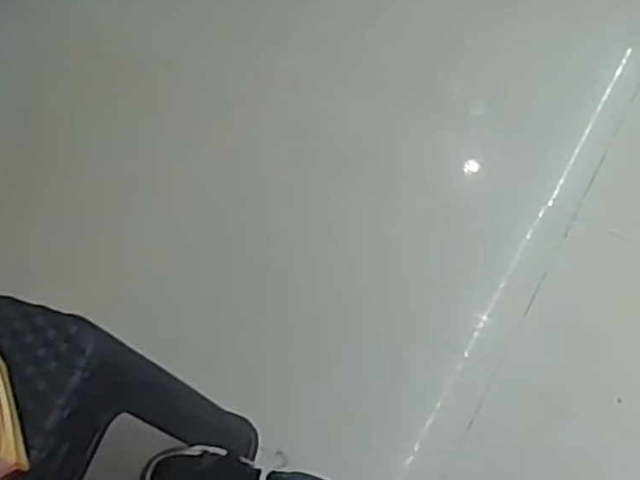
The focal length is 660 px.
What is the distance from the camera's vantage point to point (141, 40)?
1756mm

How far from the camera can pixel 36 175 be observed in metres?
1.573

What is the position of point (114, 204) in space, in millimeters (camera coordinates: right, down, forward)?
(-493, -95, 1701)

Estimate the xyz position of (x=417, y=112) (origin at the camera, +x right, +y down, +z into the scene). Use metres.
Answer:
(0.331, -0.429, 2.152)

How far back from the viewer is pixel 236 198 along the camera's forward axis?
1923 millimetres

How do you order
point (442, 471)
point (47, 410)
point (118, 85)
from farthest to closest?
point (118, 85), point (442, 471), point (47, 410)

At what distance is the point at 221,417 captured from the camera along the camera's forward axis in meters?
0.901

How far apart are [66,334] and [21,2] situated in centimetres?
123.8

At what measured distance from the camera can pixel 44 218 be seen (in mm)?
1558

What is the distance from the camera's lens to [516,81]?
6.752ft

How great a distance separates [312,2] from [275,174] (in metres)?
0.556

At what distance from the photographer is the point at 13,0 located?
1562 millimetres

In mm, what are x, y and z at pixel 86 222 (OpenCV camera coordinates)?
(-531, -49, 1623)

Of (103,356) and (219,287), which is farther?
(219,287)

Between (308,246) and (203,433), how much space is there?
121.9 centimetres

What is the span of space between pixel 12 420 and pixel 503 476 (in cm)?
67.4

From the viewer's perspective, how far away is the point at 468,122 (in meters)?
2.138

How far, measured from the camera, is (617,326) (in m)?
1.012

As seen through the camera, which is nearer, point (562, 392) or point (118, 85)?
point (562, 392)

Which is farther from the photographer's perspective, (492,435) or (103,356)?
(492,435)

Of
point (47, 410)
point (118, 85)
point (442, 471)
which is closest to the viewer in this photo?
point (47, 410)

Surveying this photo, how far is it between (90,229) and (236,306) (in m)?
0.460

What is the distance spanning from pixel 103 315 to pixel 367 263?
0.854 m
